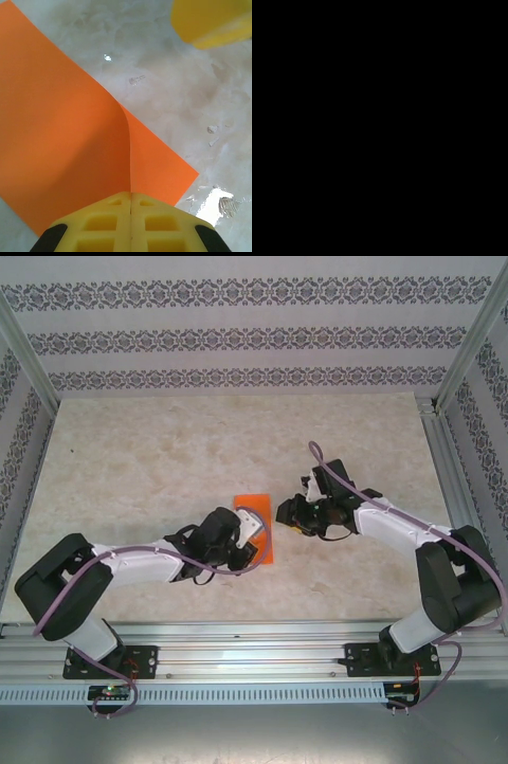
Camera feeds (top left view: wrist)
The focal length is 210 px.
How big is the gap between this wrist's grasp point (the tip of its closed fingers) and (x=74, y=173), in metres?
0.05

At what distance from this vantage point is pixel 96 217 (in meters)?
0.07

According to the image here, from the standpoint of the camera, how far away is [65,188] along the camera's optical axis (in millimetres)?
130

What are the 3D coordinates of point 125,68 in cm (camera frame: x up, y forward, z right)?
(4.5, 16.4, -0.1)

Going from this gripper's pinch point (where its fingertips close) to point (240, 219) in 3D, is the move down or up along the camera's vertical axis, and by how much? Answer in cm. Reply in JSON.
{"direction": "down", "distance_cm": 3.1}

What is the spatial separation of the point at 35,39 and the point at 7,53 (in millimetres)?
23

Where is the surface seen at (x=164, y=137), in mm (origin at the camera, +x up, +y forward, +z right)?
(-8, 152, 29)

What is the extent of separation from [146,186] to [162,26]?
13.9cm

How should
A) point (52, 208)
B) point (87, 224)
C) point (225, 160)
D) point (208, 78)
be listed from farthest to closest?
point (208, 78) → point (225, 160) → point (52, 208) → point (87, 224)

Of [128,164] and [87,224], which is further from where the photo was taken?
[128,164]

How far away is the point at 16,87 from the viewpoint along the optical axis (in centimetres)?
14.4

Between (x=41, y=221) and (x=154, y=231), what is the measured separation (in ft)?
0.29

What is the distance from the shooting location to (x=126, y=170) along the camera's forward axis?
0.14 meters

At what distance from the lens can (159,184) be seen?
0.463ft

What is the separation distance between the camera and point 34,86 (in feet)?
0.48

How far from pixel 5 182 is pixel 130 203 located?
0.09m

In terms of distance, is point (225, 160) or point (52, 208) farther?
point (225, 160)

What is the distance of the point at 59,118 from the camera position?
0.468 ft

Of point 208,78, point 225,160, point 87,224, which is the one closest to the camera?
point 87,224

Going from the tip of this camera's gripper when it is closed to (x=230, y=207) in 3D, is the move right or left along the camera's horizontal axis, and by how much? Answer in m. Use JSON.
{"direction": "right", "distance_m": 0.072}

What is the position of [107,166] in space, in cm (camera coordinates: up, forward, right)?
(-2.7, 13.8, -1.2)

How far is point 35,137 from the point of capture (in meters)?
0.14

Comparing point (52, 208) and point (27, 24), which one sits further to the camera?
point (27, 24)

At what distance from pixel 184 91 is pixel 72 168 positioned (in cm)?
10.5

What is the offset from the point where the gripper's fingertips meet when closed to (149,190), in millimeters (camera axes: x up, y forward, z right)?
(-9, 45, 13)

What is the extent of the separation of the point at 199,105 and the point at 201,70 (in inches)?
1.31

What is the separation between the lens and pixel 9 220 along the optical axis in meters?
0.12
